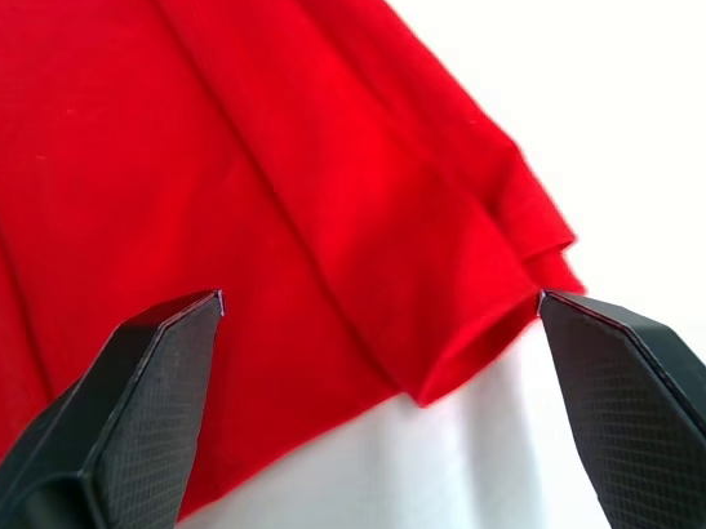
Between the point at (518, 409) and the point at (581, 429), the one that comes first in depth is the point at (581, 429).
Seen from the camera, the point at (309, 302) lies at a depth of 115 mm.
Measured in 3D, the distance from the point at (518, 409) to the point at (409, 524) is 35 mm.
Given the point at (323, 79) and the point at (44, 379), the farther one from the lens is the point at (323, 79).
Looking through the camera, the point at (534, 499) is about 111 mm away.
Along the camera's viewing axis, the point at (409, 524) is 110 mm out.
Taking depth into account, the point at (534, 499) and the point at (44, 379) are 110 mm apart.
